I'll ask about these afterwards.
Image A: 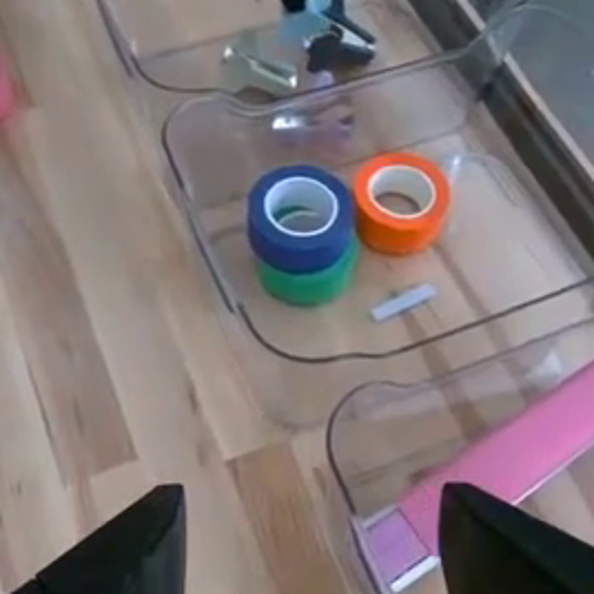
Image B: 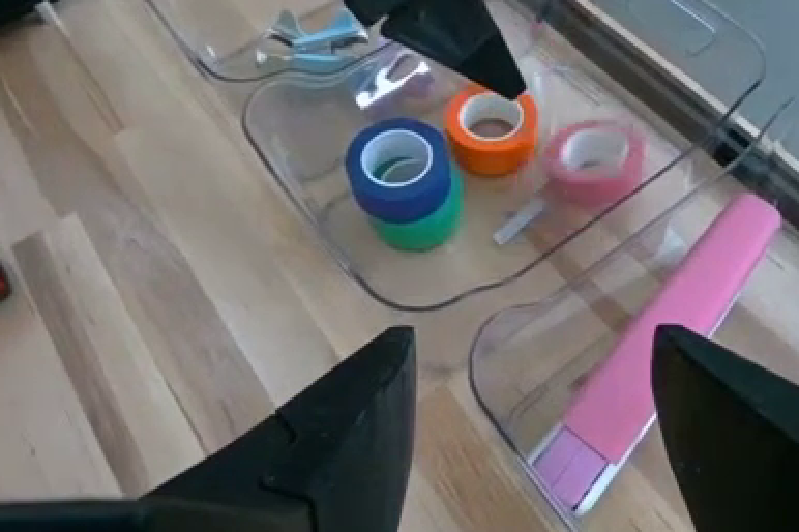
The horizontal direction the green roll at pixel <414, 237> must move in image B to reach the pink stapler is right.
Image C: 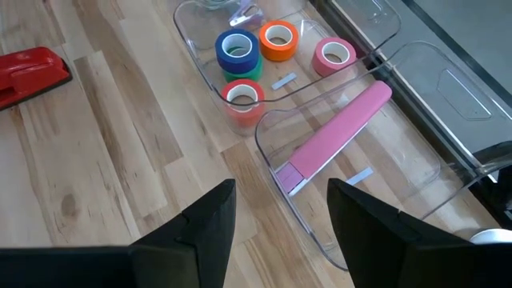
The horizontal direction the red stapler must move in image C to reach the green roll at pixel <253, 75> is right.
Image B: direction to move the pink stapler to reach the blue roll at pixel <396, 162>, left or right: left
